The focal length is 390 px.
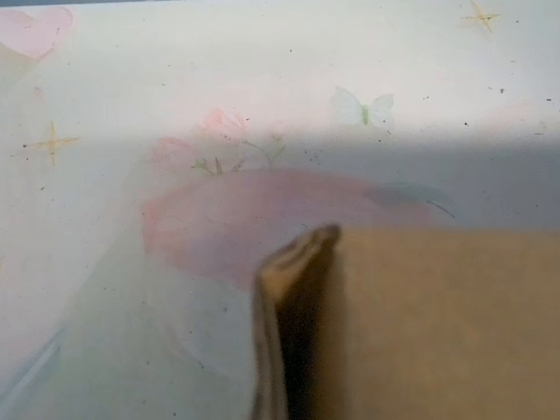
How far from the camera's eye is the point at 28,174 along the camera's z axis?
0.729ft

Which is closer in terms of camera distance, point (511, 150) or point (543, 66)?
point (511, 150)

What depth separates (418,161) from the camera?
25.5cm

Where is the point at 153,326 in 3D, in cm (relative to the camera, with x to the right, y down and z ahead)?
(-6.3, 5.4, 18.8)

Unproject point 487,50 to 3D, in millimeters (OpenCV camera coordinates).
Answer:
(159, -113, 316)

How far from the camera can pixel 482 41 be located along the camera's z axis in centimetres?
32.0

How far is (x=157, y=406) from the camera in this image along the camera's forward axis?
17.1cm

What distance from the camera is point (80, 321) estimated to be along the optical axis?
186 mm

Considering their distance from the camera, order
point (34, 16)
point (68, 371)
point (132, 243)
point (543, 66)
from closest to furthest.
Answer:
point (68, 371) → point (132, 243) → point (34, 16) → point (543, 66)

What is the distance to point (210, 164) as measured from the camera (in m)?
0.24

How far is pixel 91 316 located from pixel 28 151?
0.349ft

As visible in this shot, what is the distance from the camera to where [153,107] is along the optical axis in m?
0.25

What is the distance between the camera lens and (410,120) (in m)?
0.27

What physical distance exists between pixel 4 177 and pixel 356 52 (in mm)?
243

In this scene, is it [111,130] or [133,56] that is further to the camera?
[133,56]

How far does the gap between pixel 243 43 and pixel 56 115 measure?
0.437ft

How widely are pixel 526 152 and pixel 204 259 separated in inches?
8.77
